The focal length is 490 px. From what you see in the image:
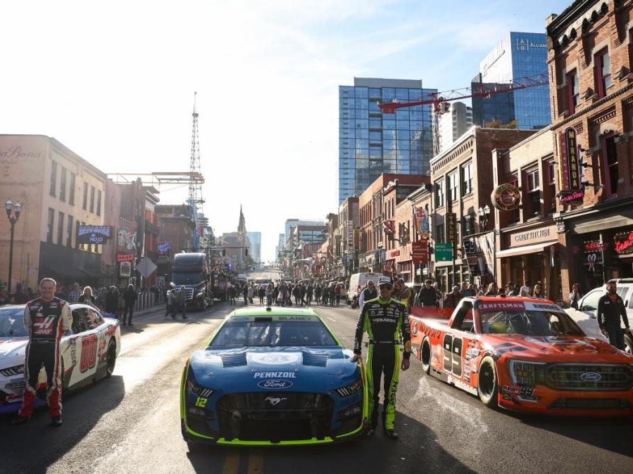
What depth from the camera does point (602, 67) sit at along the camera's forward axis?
68.9 feet

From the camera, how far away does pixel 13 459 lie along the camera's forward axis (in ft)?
15.4

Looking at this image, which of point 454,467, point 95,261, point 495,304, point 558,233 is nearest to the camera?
point 454,467

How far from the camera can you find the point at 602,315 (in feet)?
30.9

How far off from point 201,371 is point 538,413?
171 inches

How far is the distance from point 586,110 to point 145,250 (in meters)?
43.4

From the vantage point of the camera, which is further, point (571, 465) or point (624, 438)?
point (624, 438)

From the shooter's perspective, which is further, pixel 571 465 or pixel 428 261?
pixel 428 261

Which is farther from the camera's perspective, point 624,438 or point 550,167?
point 550,167

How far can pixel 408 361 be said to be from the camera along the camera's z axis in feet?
19.9

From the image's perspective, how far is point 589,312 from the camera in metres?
11.4

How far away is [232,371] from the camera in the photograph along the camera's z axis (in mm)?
5035

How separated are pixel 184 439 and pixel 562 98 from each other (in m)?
24.0

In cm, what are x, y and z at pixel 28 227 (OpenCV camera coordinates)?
(-1729, -57, 2849)

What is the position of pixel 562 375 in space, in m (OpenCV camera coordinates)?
(3.10, 1.76, 6.32)

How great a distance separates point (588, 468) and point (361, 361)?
2.36 m

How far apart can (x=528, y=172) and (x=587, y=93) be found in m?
6.14

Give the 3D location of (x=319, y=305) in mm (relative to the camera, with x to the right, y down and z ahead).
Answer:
(204, 5975, 42454)

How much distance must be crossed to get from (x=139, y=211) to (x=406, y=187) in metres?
27.9

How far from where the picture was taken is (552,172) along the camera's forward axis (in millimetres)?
24820

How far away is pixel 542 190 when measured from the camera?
24.9m

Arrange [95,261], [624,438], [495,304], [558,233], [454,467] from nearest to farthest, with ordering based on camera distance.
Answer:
[454,467]
[624,438]
[495,304]
[558,233]
[95,261]

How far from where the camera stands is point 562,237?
2241 centimetres
